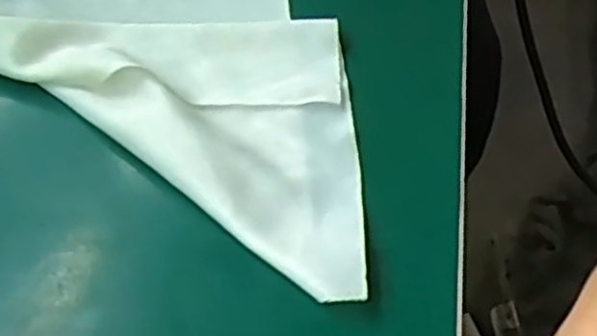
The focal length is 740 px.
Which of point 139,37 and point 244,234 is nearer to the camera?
point 244,234

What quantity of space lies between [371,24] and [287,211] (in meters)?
0.296

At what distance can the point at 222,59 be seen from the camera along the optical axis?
0.825ft

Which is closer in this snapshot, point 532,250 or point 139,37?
point 139,37

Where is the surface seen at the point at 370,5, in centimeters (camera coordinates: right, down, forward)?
(4.5, -10.2, 46.0)

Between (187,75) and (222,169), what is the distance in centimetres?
5.1

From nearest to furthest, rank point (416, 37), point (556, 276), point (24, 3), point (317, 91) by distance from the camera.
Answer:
point (317, 91) → point (24, 3) → point (416, 37) → point (556, 276)

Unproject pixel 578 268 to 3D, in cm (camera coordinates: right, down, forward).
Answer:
(40.1, 14.4, 105.6)

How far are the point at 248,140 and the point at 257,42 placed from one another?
0.163ft

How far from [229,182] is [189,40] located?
7.4 centimetres

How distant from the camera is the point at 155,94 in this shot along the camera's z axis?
228mm

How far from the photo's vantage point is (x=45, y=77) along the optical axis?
0.241 m

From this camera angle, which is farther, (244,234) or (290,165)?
(290,165)

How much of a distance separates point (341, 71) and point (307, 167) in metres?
0.045

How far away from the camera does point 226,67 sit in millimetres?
249

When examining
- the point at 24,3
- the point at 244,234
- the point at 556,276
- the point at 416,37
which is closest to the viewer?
the point at 244,234

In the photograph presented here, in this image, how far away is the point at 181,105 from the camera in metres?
0.229

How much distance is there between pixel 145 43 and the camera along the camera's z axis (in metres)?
0.257

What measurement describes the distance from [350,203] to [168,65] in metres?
0.085

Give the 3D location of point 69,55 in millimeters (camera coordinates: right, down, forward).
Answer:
(-76, -38, 248)

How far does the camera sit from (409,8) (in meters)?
0.480

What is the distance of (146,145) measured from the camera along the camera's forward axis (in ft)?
0.714

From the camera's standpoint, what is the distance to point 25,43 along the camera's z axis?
249 millimetres
